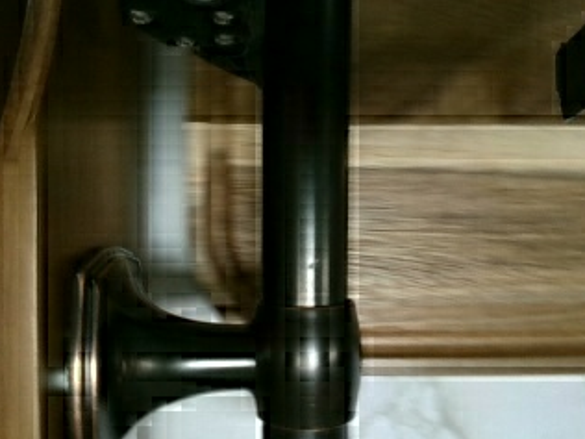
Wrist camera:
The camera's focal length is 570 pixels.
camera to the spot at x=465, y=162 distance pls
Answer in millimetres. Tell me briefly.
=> The camera is separated from the spot at x=465, y=162 by 202 millimetres.
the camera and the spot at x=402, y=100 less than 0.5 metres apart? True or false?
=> true
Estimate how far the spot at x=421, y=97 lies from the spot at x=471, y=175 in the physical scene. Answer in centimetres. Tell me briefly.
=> The spot at x=471, y=175 and the spot at x=421, y=97 are 3.3 centimetres apart.
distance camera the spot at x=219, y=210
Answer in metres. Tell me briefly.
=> The range from the camera to the spot at x=219, y=210 is 0.199 metres.
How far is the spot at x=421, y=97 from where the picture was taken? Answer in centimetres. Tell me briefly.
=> The depth of the spot at x=421, y=97 is 20.0 centimetres.
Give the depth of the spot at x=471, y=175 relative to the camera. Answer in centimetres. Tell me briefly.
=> Measured from the camera, the spot at x=471, y=175 is 20.2 centimetres away.
